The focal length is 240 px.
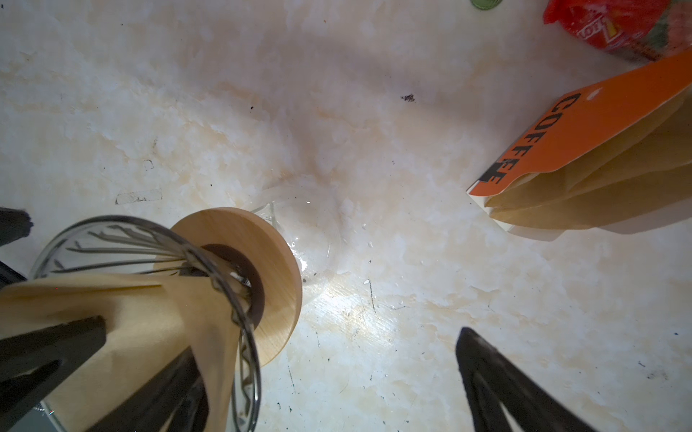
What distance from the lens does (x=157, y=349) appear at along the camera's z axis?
11.4cm

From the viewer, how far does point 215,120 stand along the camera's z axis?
271mm

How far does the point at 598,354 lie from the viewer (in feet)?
0.754

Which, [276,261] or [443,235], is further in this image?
[443,235]

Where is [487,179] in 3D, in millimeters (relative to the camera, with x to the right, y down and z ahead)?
(137, -21, 220)

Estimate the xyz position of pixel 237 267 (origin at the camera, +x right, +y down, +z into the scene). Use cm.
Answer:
(-6.0, 3.6, 14.7)

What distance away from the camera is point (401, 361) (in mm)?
263

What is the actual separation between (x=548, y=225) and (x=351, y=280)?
0.177 meters

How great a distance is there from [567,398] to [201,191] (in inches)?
17.03

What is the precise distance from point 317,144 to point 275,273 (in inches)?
5.84

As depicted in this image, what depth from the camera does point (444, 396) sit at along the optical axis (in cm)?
25.8

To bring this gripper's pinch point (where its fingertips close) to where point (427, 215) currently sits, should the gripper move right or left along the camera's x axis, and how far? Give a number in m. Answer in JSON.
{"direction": "right", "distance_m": 0.092}

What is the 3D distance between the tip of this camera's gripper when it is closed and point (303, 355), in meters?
0.222

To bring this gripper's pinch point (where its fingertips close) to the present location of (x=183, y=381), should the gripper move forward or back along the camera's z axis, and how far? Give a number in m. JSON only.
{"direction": "back", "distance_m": 0.020}

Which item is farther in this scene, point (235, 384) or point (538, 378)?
point (538, 378)

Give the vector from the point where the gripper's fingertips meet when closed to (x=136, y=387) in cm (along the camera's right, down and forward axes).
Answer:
(-9.3, 3.0, 1.9)

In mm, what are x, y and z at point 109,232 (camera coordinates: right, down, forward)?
(-91, 11, 97)

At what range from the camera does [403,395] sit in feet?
0.872

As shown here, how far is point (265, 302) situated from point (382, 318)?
0.159 meters

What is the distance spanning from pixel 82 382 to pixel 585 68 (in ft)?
1.291

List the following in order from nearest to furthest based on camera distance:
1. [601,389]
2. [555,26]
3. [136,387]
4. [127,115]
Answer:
[136,387], [555,26], [601,389], [127,115]

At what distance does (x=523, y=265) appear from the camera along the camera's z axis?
233 mm

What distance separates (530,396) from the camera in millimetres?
61

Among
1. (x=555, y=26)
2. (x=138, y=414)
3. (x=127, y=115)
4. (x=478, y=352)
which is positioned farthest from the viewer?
(x=127, y=115)

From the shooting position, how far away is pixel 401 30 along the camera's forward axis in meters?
0.231

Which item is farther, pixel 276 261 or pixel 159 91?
pixel 159 91

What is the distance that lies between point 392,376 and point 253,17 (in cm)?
39.0
